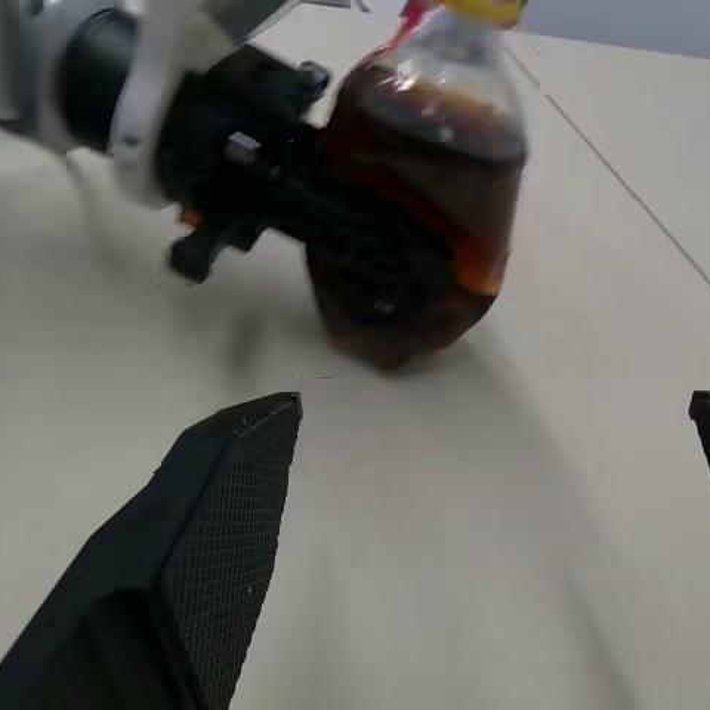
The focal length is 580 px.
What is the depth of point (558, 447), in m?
0.257
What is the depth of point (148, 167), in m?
0.195
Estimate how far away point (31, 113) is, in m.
0.200
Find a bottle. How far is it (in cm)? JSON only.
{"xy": [423, 132], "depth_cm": 19.0}
